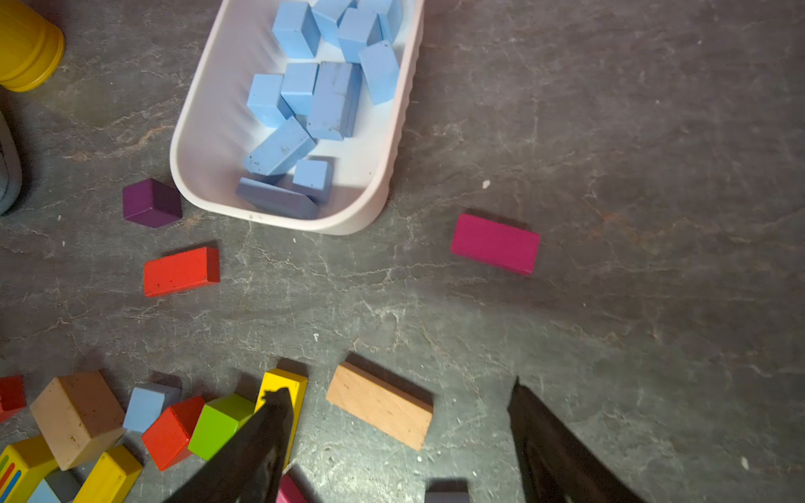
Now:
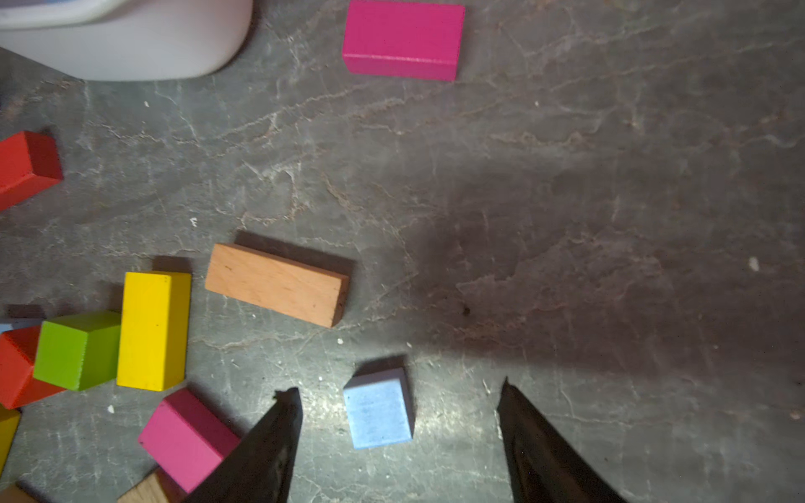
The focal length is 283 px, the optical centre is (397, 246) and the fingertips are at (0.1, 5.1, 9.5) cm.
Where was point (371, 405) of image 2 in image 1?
out of view
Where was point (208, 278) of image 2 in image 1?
[329, 391]
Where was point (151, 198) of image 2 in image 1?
[285, 311]
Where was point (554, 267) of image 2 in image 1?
[592, 433]
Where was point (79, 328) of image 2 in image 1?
[231, 416]
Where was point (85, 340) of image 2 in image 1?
[235, 427]
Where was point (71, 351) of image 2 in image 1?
[220, 434]
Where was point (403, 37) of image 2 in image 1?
[495, 246]
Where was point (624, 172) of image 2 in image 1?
[646, 370]
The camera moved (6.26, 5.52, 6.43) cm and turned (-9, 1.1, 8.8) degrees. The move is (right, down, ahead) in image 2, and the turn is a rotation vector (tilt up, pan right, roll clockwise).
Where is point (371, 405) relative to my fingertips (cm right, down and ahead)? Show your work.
Same point in image 1: out of view, so can't triangulate
Estimated depth: about 13.8 cm
Right of the camera: about -1.3 cm
Down from the camera: about 7.2 cm
From the fingertips = (right, down, depth) - fingertips = (-1.3, 7.2, 13.8) - (0.1, 5.1, 9.5) = (-1.4, 2.1, 4.3) cm
Between the fingers? no
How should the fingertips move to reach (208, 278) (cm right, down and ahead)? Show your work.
Same point in image 1: (329, 391)
Lens distortion: small
With the camera's turn undone = (329, 391) rotated by (9, -1.1, -8.8) degrees = (346, 348)
Disparity in x = 346 - 208 = 138 px
Pixels from centre = 346 - 397 = -51 px
Depth = (focal length * move right - pixels from centre * move ahead) / disparity = (283 * 6.26 - (-51) * 6.43) / 138 = (1771.58 - (-327.93)) / 138 = 2099.51 / 138 = 15.2 cm
Right of the camera = (x - centre x) * depth / focal length = (208 - 397) * 15.2 / 283 = -10.2 cm
Down from the camera = (y - centre y) * depth / focal length = (278 - 246) * 15.2 / 283 = 1.7 cm
From the fingertips = (right, down, depth) - fingertips = (-10.2, 1.7, 15.2) - (0.1, 5.1, 9.5) = (-10.3, -3.4, 5.7) cm
Between the fingers? no
